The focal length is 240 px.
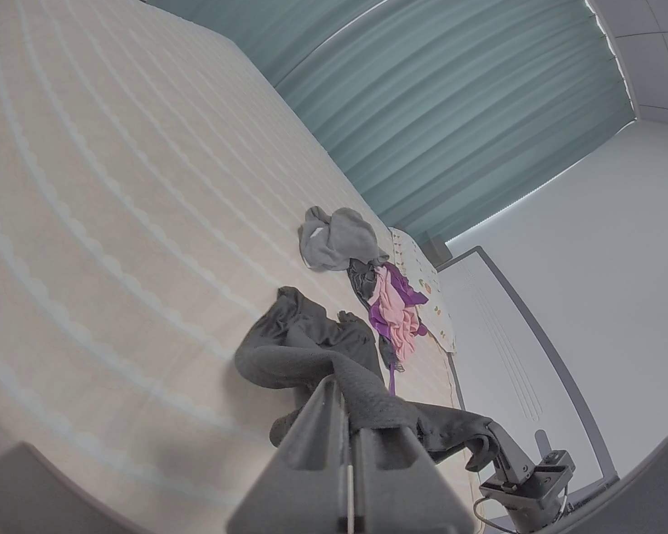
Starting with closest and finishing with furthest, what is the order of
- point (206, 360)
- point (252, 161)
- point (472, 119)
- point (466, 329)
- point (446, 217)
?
1. point (206, 360)
2. point (252, 161)
3. point (466, 329)
4. point (472, 119)
5. point (446, 217)

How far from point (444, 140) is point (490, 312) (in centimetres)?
115.6

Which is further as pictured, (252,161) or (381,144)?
(381,144)

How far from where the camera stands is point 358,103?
1339 millimetres

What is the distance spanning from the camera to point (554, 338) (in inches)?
27.06

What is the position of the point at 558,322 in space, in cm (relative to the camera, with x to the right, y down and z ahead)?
(92.7, 24.4, 71.4)

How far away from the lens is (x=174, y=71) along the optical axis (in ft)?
1.34

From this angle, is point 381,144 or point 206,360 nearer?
point 206,360

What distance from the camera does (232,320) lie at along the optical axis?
0.29 m

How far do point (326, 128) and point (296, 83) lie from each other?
381 millimetres

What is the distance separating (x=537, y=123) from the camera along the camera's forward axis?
44.87 inches

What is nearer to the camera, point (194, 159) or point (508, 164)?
point (194, 159)

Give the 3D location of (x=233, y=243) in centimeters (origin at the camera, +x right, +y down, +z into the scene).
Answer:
(-16.0, -3.7, 35.7)

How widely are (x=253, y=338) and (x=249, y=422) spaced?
0.332 ft

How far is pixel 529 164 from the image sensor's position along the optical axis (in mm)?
1316

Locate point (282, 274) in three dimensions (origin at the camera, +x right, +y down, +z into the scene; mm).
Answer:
(-93, 13, 421)

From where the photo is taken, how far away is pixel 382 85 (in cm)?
125.1

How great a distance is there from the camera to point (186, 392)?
200 millimetres

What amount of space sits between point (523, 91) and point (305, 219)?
70.40 inches

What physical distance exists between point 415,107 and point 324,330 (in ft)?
5.15

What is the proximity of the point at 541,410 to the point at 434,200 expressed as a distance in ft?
4.81

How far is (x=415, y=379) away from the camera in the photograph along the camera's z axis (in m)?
0.63

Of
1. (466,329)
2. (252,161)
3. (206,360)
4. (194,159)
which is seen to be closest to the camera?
(206,360)
